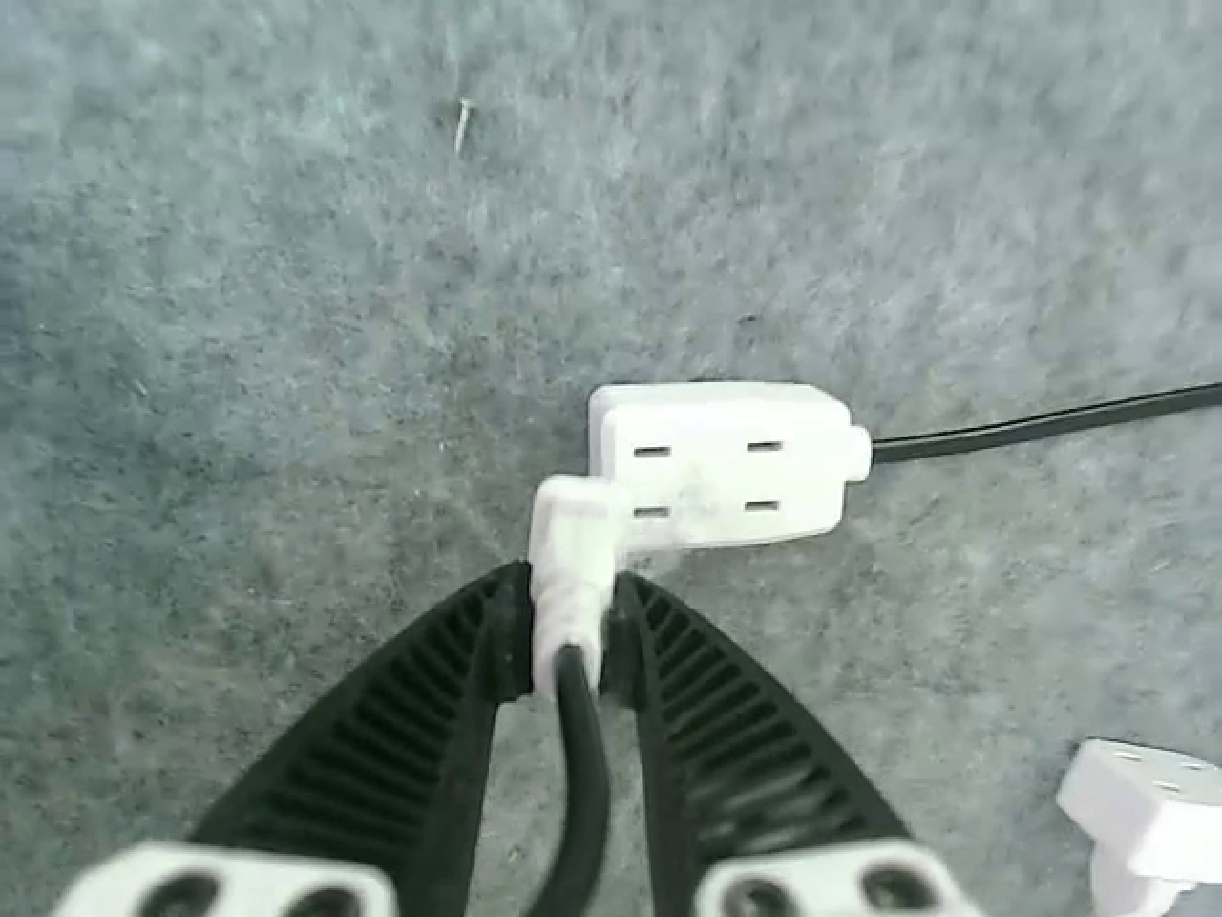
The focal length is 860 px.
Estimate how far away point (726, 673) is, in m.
0.109
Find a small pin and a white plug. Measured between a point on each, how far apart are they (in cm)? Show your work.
Small pin: at (464, 104), depth ≈ 15.4 cm
White plug: at (722, 463), depth ≈ 16.2 cm
Difference in the image plane ≈ 7.9 cm
Depth difference = 16.2 - 15.4 = 0.8 cm
Distance = sqrt(difference in the image plane^2 + depth difference^2) = sqrt(7.9^2 + 0.8^2) = 7.9 cm
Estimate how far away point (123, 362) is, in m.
0.157
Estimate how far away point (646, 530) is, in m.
0.163
